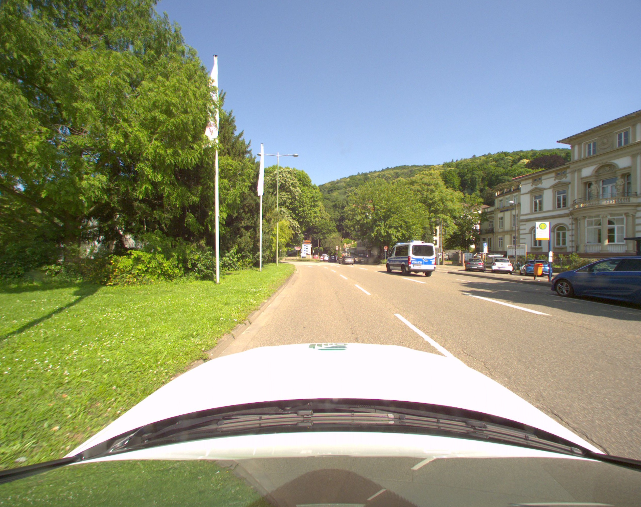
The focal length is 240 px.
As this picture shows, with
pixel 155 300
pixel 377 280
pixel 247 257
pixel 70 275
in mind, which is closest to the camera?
pixel 155 300

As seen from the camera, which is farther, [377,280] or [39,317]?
[377,280]

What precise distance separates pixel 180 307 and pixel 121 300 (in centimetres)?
226

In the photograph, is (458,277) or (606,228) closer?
(458,277)

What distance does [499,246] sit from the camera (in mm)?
51737

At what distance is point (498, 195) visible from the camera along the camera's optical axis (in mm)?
51884

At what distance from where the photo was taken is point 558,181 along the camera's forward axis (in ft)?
93.9

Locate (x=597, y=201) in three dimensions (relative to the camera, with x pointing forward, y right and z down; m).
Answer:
(24.82, 28.20, -5.18)

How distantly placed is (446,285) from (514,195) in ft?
167

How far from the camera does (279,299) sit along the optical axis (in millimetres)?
8312

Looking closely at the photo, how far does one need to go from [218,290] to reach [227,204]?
233 inches

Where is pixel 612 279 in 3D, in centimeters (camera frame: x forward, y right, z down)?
(740, 887, 83)

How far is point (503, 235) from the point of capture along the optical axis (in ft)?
166

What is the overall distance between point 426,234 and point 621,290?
144 feet

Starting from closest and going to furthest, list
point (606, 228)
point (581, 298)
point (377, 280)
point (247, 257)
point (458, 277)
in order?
point (581, 298), point (377, 280), point (458, 277), point (247, 257), point (606, 228)

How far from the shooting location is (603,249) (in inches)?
900

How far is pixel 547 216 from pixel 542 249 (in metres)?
4.09

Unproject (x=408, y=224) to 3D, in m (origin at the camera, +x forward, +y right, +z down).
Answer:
(39.23, 13.68, -4.41)

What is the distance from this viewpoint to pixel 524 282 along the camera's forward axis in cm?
1453

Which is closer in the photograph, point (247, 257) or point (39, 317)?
point (39, 317)

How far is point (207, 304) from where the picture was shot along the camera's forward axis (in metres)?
6.58

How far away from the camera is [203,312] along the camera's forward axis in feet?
18.1

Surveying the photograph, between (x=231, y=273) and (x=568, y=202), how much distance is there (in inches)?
1460
